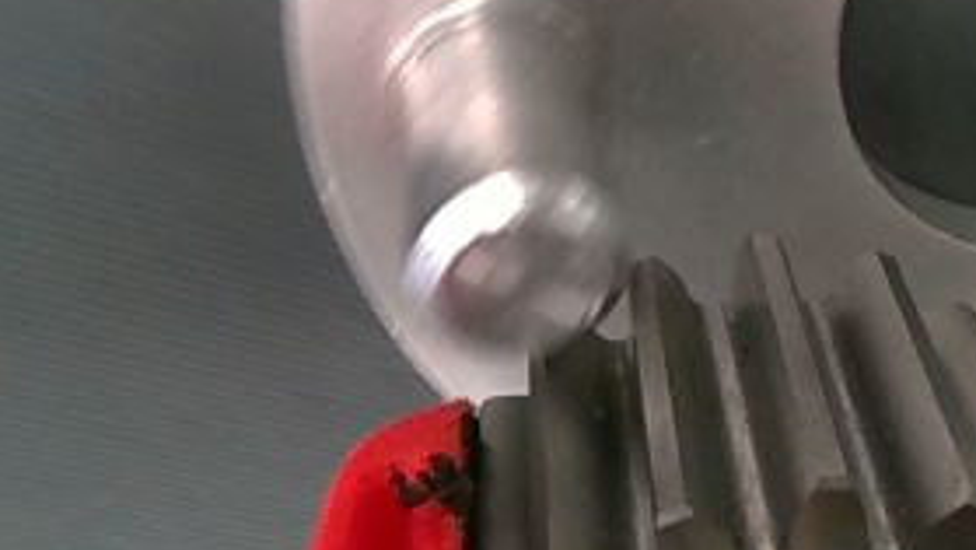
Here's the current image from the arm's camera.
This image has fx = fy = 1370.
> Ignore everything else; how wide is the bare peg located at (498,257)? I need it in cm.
1.4 centimeters
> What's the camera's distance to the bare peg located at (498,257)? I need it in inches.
4.0 inches
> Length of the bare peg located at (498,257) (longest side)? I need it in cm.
2.7 centimeters
